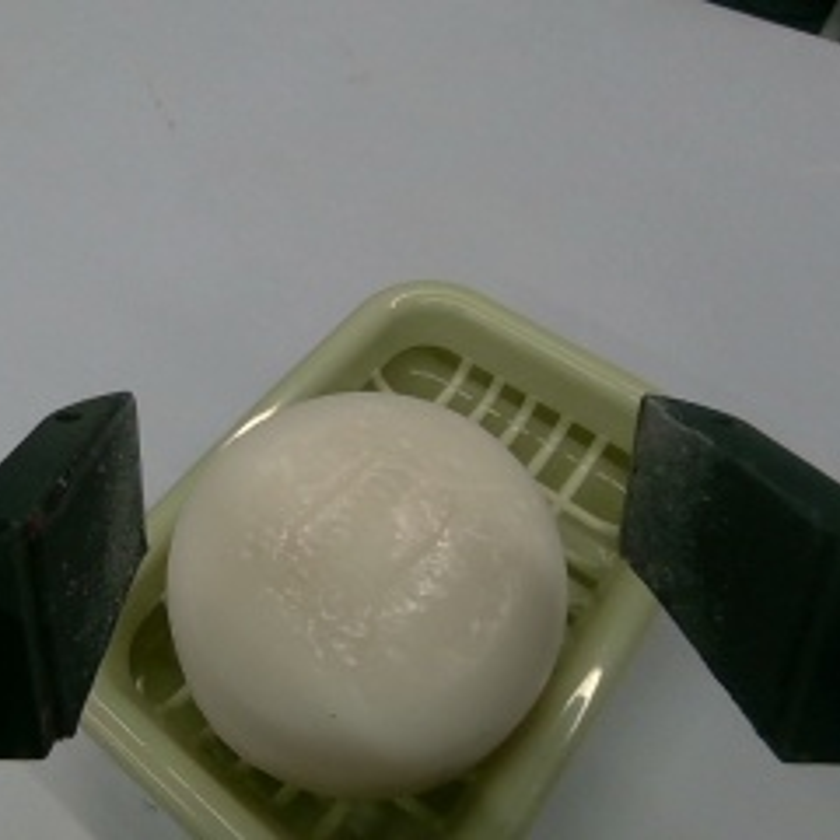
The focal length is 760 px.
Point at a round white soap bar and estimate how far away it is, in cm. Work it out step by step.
Pixel: (369, 586)
Opposite edges: (367, 393), (367, 796)
Size in the image = 796 - 393 = 403 px
Real size: about 6.5 cm
Distance from the camera = focal length * real size / size in the image = 760 * 6.5 / 403 = 12.3 cm
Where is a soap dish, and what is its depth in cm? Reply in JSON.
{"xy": [432, 344], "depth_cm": 18.3}
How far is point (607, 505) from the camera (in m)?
0.163
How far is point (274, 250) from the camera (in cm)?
23.2
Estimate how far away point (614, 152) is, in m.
0.251
